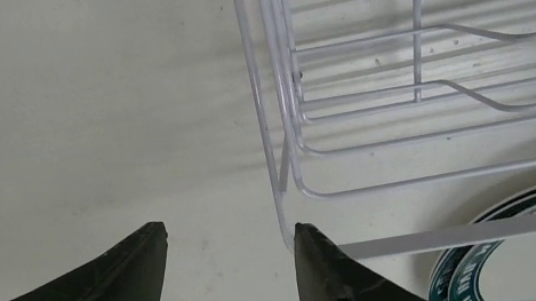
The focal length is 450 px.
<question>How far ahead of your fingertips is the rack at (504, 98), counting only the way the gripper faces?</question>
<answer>Roughly 12.6 centimeters</answer>
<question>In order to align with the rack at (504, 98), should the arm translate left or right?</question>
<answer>Right</answer>
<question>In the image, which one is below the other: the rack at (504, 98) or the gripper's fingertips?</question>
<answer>The gripper's fingertips</answer>
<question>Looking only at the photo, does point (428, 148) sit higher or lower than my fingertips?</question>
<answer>Higher</answer>
